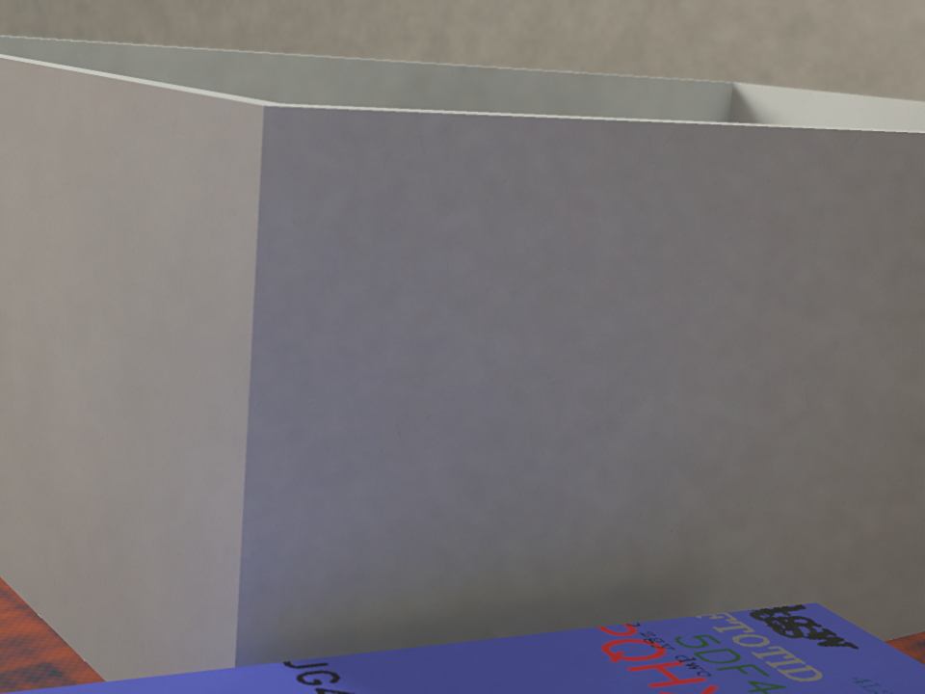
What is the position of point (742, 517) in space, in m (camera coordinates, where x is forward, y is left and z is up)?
(0.328, -0.060, -0.036)

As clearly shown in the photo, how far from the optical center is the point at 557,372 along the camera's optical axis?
11.43 inches

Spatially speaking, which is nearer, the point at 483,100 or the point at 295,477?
the point at 295,477

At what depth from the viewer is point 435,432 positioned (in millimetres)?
277

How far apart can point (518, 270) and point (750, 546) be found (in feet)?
0.304

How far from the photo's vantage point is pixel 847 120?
2.129ft

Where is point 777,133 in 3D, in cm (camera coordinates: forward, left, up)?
(31.0, -6.3, 4.3)

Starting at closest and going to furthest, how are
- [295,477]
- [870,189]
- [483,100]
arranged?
[295,477] < [870,189] < [483,100]

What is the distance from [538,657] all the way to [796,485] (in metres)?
0.096

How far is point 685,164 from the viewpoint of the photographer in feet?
0.977

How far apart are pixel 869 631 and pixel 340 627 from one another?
14.8cm

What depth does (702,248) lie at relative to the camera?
12.01 inches

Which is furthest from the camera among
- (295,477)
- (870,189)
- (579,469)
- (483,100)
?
(483,100)

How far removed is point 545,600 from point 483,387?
48 millimetres

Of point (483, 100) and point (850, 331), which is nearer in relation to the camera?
point (850, 331)

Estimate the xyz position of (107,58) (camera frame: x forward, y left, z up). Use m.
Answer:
(0.531, 0.122, 0.099)

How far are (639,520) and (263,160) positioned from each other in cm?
11.4

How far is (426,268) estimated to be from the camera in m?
0.268

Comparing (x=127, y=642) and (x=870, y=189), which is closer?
(x=127, y=642)

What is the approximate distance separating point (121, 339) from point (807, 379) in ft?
0.473

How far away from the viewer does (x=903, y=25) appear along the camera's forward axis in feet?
10.122

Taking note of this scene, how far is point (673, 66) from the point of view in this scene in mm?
3392

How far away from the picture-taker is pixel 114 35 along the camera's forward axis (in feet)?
14.483
